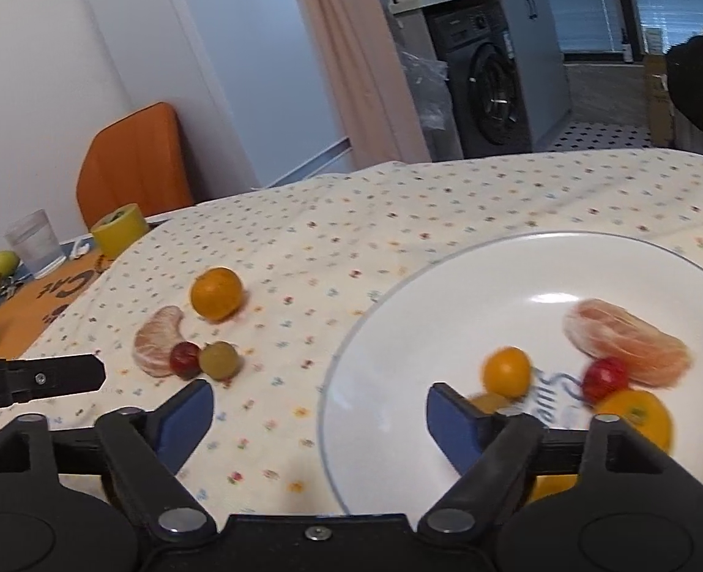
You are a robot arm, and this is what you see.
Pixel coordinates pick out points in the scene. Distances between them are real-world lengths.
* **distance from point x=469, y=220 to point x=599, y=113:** 99.6 in
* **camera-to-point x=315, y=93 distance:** 45.4 in
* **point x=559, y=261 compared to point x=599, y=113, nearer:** point x=559, y=261
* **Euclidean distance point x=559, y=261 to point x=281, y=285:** 8.6 in
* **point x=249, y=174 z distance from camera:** 42.6 in
